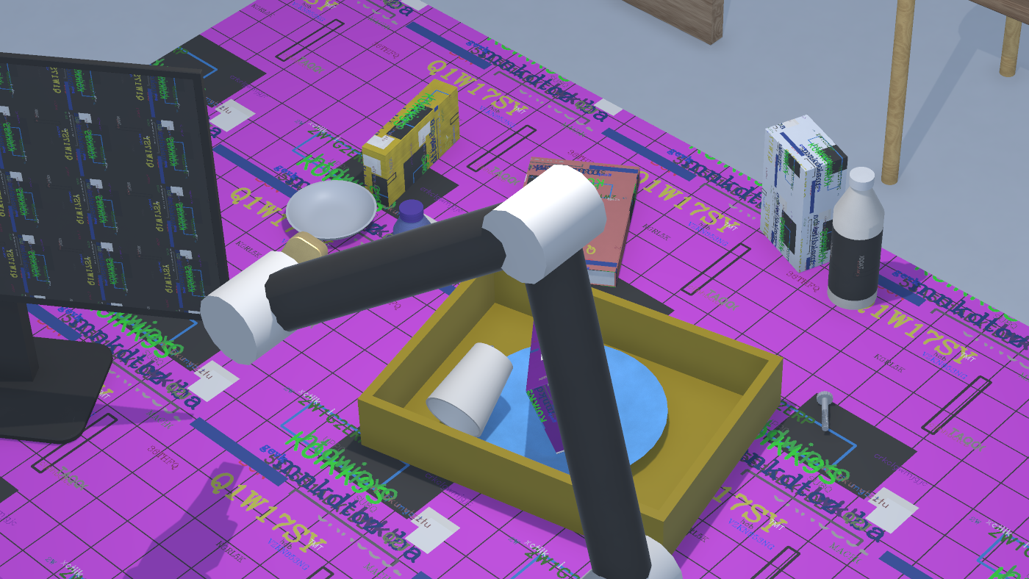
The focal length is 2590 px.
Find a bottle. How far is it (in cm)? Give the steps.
Pixel: (856, 243)
Opposite edges: (831, 236), (881, 240)
Size in the image = √((881 − 831)² + (240 − 236)²) = 50 px
True size ≈ 6.1 cm
Depth = focal length × true size / size in the image = 2590 × 6.1 / 50 = 316.0 cm
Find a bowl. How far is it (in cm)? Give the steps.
Pixel: (331, 209)
Opposite edges: (286, 210), (375, 210)
Size in the image = 375 − 286 = 89 px
True size ≈ 11.6 cm
Depth = focal length × true size / size in the image = 2590 × 11.6 / 89 = 337.6 cm
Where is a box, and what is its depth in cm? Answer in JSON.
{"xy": [411, 142], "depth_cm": 336.0}
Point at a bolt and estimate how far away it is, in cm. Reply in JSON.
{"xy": [825, 403], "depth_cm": 306.3}
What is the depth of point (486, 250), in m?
2.494
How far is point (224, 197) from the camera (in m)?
3.394
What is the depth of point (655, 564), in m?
2.724
